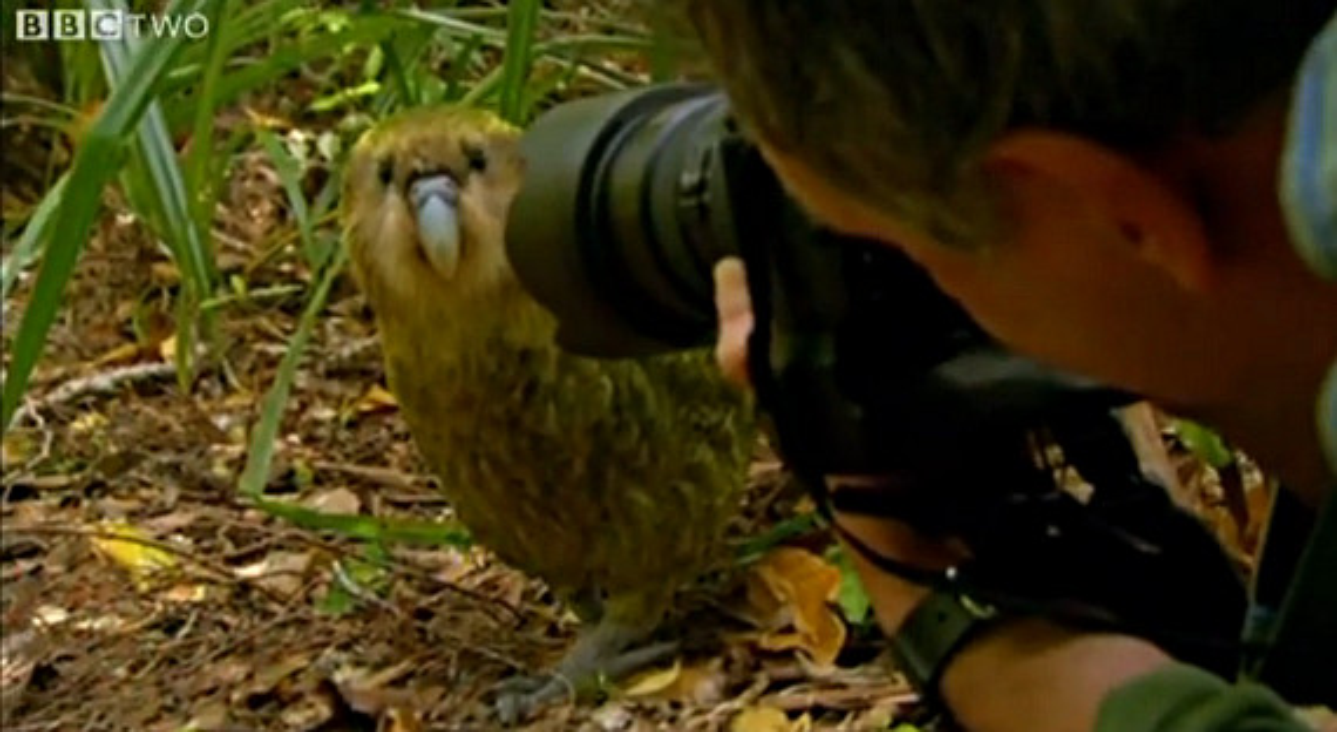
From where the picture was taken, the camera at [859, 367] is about 138.2 cm away.
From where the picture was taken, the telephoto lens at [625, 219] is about 153.5 cm away.
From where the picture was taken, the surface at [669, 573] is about 210.1 cm away.
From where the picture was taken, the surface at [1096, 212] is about 120.3 cm away.
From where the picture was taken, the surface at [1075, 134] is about 119.2 cm away.
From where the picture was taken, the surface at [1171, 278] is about 120.5 cm away.
